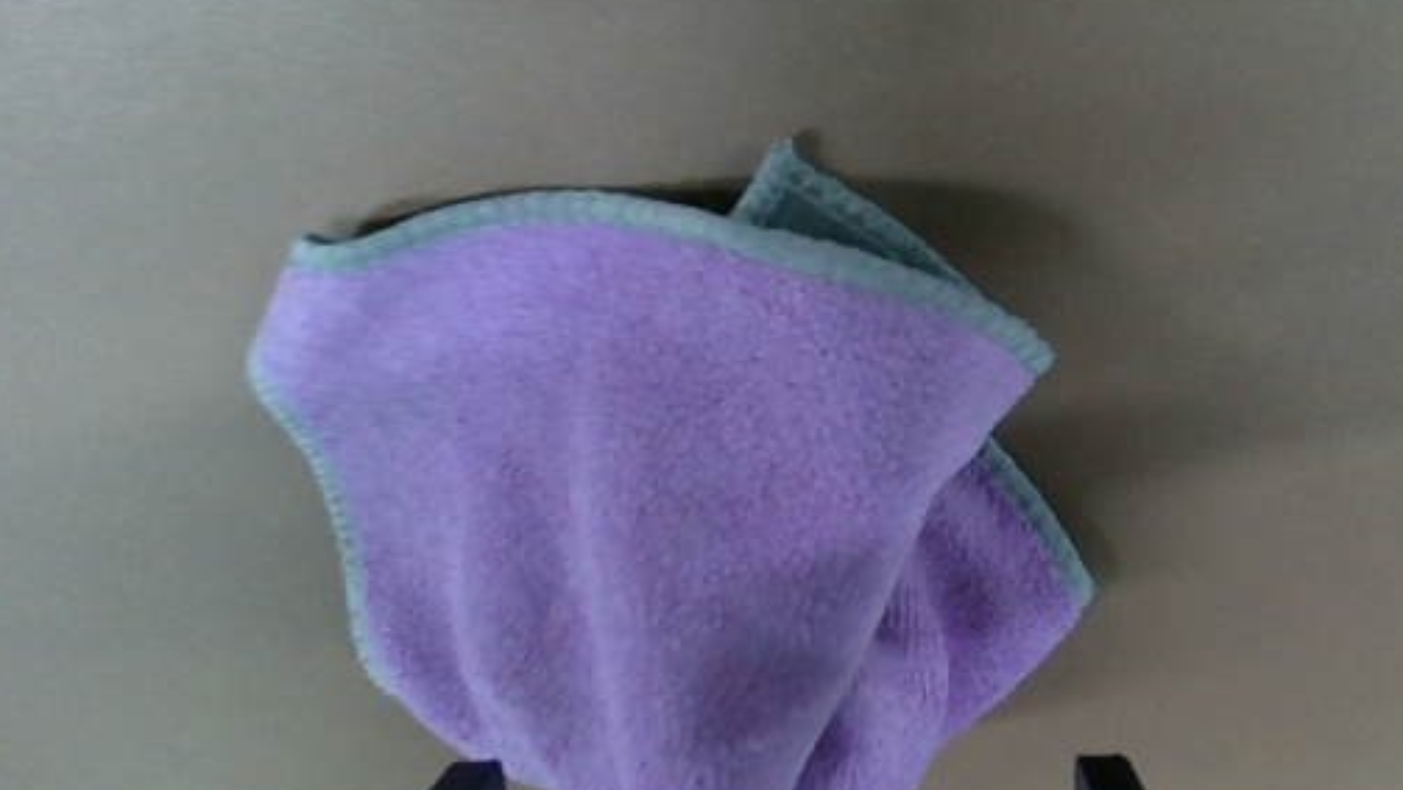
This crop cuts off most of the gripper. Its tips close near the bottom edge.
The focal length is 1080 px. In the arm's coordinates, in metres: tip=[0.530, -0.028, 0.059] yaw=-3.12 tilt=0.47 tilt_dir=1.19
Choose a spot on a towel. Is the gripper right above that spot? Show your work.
Towel: at (695, 548)
Where the gripper would land: (827, 668)
Gap right in the picture ≈ -0.024 m
Gap up in the picture ≈ 0.017 m
Picture right, in the arm's axes = (cos(yaw), sin(yaw)) = (cos(-3.12), sin(-3.12)) = (-1.000, -0.022)
Picture up, in the arm's axes = (-sin(yaw), cos(yaw)) = (0.022, -1.000)
Move = gap right × picture right + gap up × picture up = -0.024 × (-1.000, -0.022) + 0.017 × (0.022, -1.000) = (0.024, -0.016) m
Goal = tip + move = (0.530, -0.028) + (0.024, -0.016) = (0.554, -0.044) m
Length of the move = √(0.024² + (-0.016)²) = 0.029 m
Lined up (within 0.02 m)? 0.029 ≥ 0.02, so no
